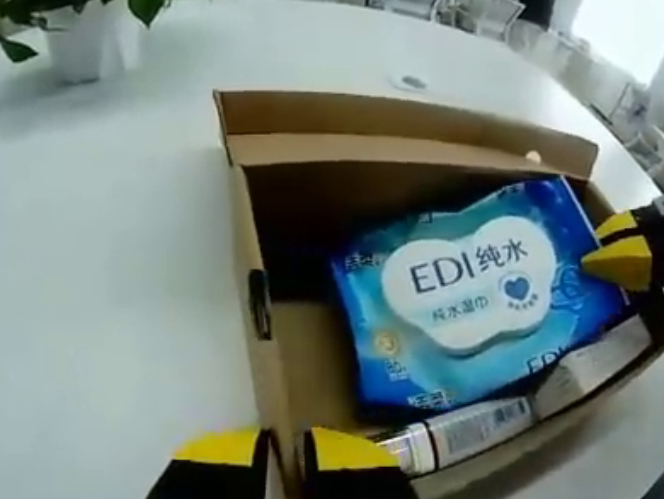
### From this vantage point, how far off is the white tube seen at (463,430) (meters)? Answer in JSON.
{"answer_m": 0.162}

### closer one? the spot at pixel (234,310) / the spot at pixel (298,367)
Answer in JSON.
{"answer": "spot at pixel (298,367)"}

### The table seen at (16,263) and the spot at pixel (41,55): which of them is farther from the lens? Answer in JSON.
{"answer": "spot at pixel (41,55)"}

### Determine the distance from the table seen at (16,263) to the white tube seen at (463,430). Use meters. Answer in JSON.
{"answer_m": 0.325}

### Checking: how far is the spot at pixel (508,22) from my camera right now (meters)? Answer in JSON.
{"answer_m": 2.336}

### The spot at pixel (264,290) or the spot at pixel (131,249): which one is nearer the camera? Answer in JSON.
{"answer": "spot at pixel (264,290)"}

### What's the depth of the spot at pixel (385,290) in this frame (meters)? Answer in JSON.
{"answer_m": 0.199}

